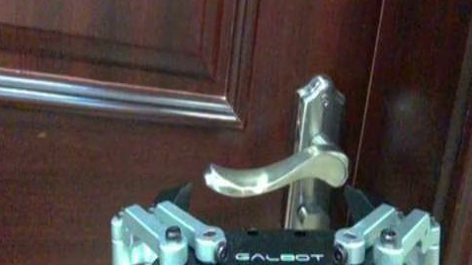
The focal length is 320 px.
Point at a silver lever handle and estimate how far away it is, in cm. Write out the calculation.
Position in the image: (324, 162)
Opposite edges: (204, 179), (348, 163)
Size in pixels = √((348 − 204)² + (179 − 163)²) = 145 px
True size ≈ 11.3 cm
Depth = focal length × true size ÷ size in pixels = 320 × 11.3 ÷ 145 = 24.9 cm
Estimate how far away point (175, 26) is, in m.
0.259
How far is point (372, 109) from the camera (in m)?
0.287
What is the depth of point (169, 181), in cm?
27.7
